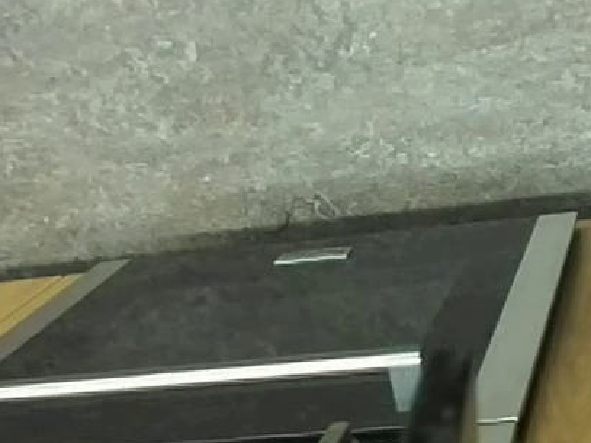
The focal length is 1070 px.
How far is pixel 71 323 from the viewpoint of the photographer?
3.955 ft

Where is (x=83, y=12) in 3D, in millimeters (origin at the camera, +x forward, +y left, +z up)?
(1469, 259, 266)

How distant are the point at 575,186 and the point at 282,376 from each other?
611 mm

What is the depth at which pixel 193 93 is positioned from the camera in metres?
1.457

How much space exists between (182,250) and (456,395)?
1.266 metres

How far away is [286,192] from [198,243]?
0.156m

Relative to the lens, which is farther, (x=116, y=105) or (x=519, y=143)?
(x=116, y=105)

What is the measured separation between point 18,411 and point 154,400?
0.389ft

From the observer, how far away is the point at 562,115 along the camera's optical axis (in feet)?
4.237

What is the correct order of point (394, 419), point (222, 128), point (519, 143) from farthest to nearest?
1. point (222, 128)
2. point (519, 143)
3. point (394, 419)

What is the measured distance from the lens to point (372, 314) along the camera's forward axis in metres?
1.030

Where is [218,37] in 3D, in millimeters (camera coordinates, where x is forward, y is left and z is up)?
(1418, 91, 233)

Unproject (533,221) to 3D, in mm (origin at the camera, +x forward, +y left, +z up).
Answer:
(1181, -266, 1)

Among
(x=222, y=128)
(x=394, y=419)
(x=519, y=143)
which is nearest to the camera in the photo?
(x=394, y=419)

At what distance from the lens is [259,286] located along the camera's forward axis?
1186 millimetres

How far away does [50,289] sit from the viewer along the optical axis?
1.444 metres

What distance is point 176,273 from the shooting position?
4.271 ft

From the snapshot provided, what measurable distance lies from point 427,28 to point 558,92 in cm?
17.9

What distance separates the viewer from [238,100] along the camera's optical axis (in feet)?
4.721

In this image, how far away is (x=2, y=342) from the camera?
1205 mm

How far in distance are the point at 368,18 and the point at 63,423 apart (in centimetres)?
64.8

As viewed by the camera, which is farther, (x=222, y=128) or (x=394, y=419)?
(x=222, y=128)
